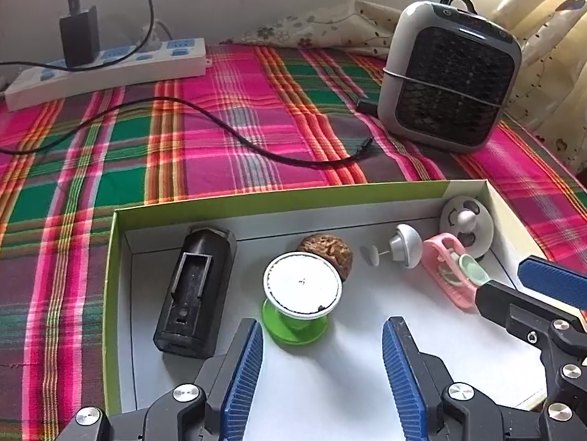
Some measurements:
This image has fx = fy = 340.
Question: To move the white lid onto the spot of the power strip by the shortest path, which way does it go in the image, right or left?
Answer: Left

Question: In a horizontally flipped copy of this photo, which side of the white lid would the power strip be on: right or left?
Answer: Right

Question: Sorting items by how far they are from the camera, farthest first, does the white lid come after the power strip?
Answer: Yes

